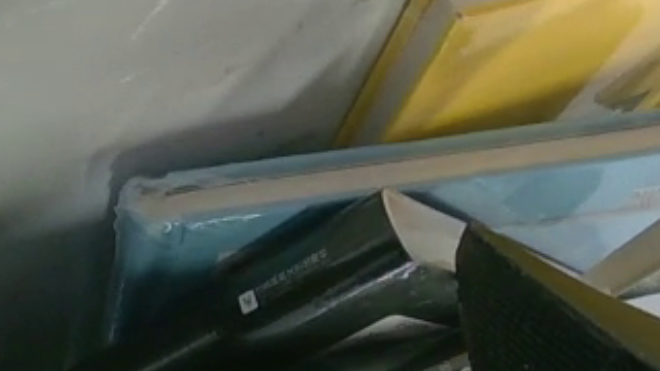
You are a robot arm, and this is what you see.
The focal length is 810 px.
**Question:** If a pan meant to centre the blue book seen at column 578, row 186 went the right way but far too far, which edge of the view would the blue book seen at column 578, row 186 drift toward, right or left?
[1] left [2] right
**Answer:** [1]

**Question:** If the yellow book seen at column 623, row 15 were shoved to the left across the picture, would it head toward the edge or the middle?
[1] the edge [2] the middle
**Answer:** [2]

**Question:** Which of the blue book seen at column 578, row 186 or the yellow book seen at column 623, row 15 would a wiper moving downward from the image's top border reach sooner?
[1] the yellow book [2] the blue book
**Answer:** [1]

